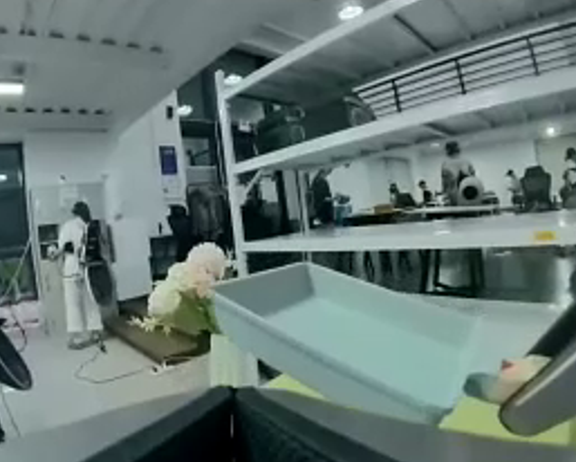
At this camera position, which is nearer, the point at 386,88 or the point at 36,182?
the point at 36,182

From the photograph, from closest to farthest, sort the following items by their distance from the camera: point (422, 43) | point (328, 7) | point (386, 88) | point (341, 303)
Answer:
point (341, 303) < point (422, 43) < point (328, 7) < point (386, 88)

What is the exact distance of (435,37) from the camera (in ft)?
4.635

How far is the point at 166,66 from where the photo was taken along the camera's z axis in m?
3.024

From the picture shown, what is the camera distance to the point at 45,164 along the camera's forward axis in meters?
3.668

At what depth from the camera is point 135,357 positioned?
268.7cm

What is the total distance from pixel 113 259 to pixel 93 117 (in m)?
2.034

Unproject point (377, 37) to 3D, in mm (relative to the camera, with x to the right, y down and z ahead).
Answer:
(407, -823, 1348)

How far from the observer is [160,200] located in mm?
4830

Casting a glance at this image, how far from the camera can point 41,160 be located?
3629 millimetres

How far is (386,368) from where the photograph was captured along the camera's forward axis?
270mm

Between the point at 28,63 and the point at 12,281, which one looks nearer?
the point at 28,63

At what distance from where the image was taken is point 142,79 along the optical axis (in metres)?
3.356

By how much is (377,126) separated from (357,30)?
405 mm

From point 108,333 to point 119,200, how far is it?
6.011 ft

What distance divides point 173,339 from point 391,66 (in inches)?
107.84

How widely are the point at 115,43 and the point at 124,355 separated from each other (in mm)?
2899

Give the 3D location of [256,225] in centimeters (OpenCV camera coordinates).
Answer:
(-33.4, -6.0, 364.3)

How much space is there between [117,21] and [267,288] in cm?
294.0

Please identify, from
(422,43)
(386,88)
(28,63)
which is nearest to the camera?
(422,43)

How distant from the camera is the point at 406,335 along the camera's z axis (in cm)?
32.6

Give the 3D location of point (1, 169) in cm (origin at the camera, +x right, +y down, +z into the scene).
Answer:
(-370.3, -82.0, 340.4)
